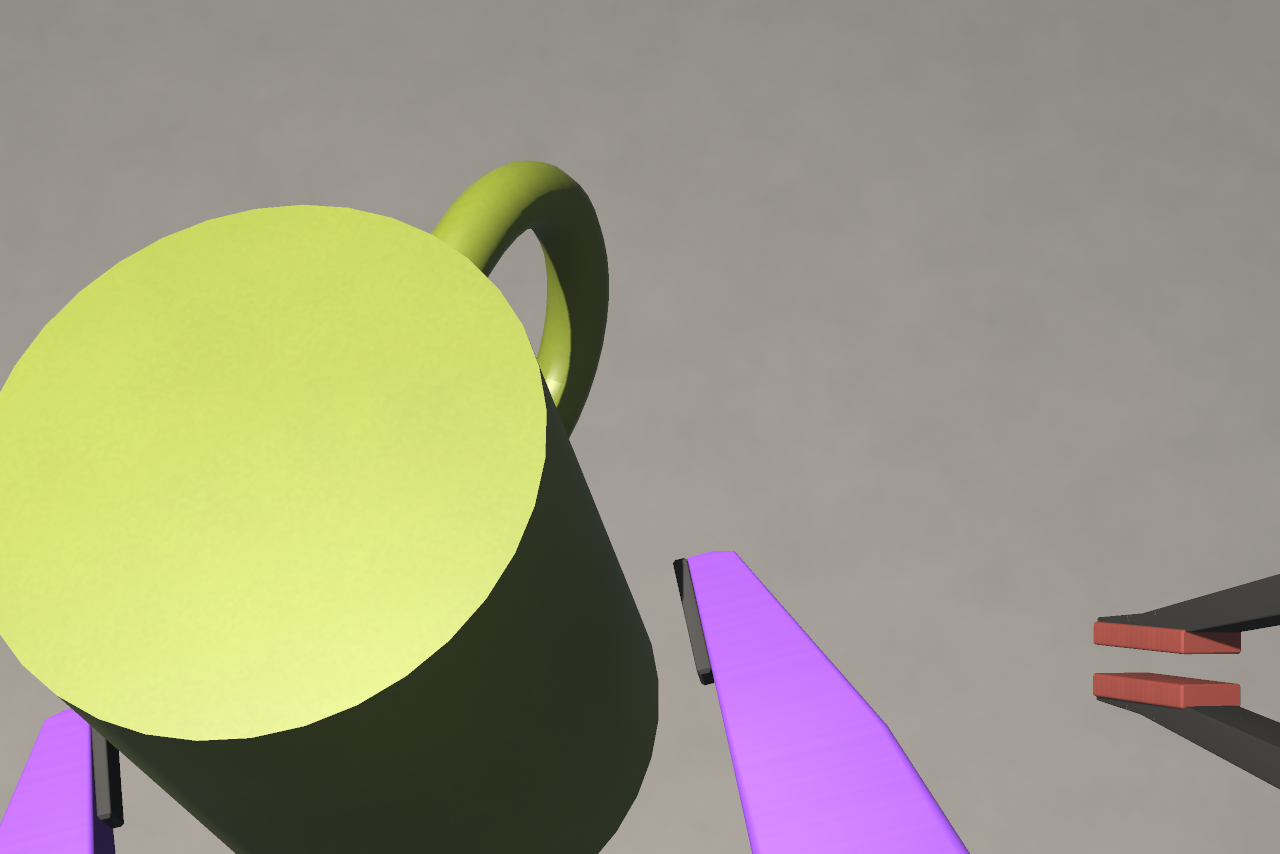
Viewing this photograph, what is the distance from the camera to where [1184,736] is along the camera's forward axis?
52.2cm

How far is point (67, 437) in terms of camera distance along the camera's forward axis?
0.861ft

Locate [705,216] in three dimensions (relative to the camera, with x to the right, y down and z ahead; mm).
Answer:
(51, -164, 1626)

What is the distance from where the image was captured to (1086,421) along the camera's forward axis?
5.060 ft

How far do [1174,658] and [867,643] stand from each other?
21.4 cm

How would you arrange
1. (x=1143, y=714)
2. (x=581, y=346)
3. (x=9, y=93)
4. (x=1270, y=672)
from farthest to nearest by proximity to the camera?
(x=9, y=93) → (x=1270, y=672) → (x=1143, y=714) → (x=581, y=346)

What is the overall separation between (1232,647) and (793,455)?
100.4 cm

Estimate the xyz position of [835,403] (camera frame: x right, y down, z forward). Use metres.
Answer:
(0.145, -0.017, 1.550)

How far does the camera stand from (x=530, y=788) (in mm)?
285

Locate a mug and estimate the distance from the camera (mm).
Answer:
(335, 530), 250 mm

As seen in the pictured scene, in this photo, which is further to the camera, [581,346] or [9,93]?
[9,93]

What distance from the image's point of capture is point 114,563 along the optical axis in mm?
253

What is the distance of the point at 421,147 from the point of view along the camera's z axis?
165.8 centimetres

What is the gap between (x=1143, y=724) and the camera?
4.707ft

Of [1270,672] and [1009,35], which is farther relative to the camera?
[1009,35]

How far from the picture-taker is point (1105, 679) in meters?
0.55

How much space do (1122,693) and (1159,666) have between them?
945 millimetres

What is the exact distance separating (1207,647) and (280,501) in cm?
33.3
